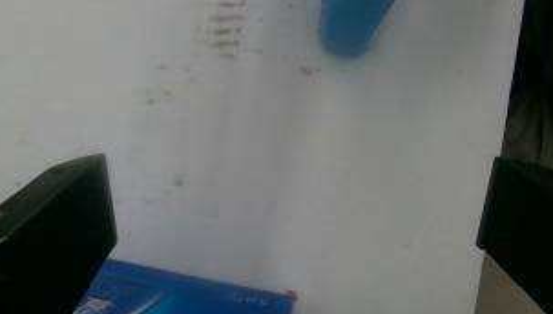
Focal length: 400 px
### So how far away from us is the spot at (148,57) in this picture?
34.5 centimetres

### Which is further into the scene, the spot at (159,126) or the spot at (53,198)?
The spot at (159,126)

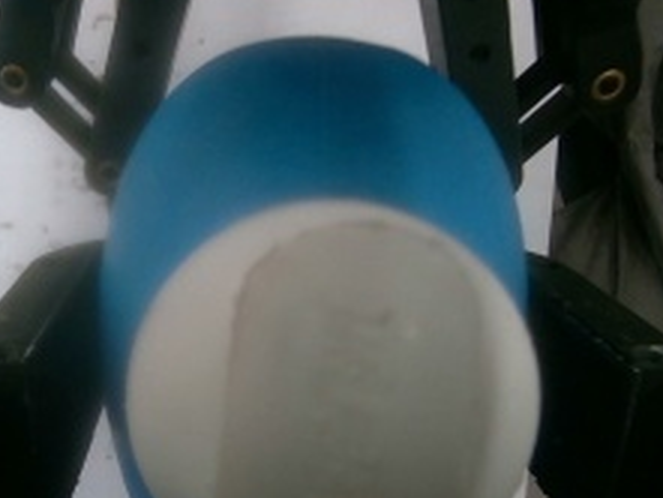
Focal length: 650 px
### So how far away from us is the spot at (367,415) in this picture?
6.6 centimetres

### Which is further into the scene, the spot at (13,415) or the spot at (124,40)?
The spot at (124,40)

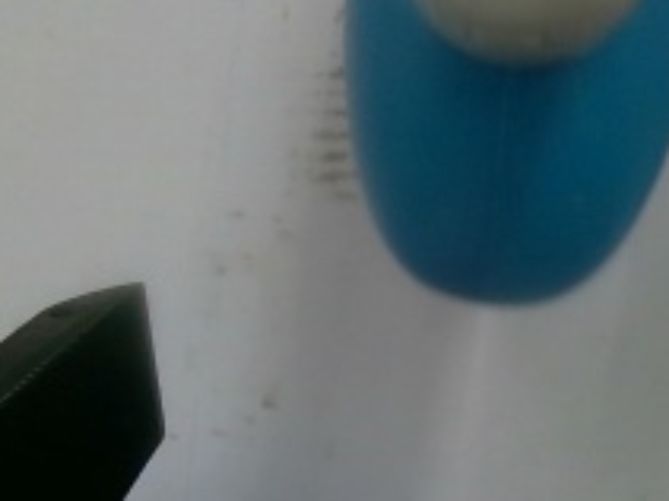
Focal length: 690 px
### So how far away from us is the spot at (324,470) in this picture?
36.0 centimetres

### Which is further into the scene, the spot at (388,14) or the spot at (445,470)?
The spot at (445,470)

